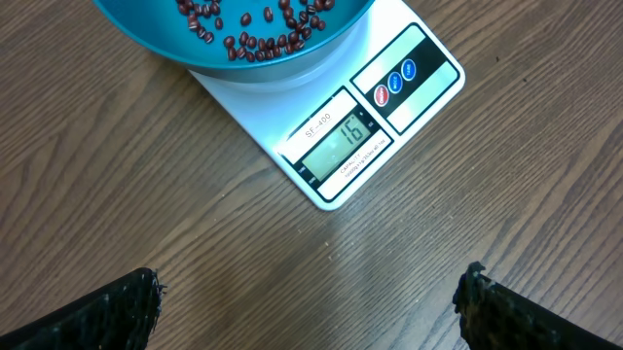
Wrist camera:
Suppose you drive the end effector forward by 20 centimetres. Would you still come up short of the scale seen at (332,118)? Answer yes or no.
Answer: no
The gripper should point straight at the scale. How far must it move in each in-plane direction?
Answer: right by 1.4 centimetres, up by 1.0 centimetres
